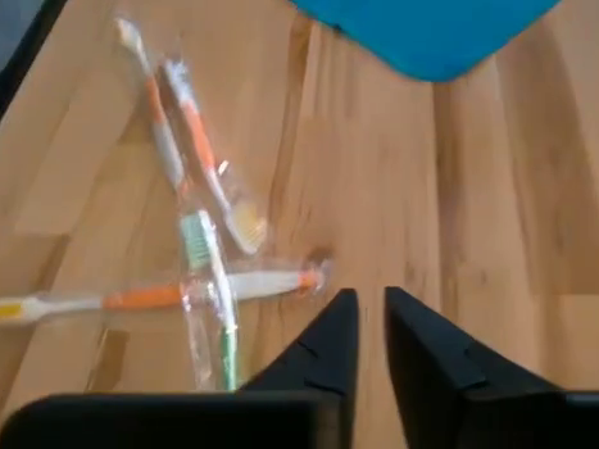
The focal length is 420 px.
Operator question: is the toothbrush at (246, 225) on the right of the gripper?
no

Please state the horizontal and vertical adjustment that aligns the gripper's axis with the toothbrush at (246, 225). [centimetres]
It's 6.3 cm left and 2.5 cm down.

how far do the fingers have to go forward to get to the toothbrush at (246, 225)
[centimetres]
Looks like 13.0 cm.

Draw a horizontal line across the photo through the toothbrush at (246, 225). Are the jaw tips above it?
No.

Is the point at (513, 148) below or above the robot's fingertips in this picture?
In the picture, the point at (513, 148) is above the robot's fingertips.

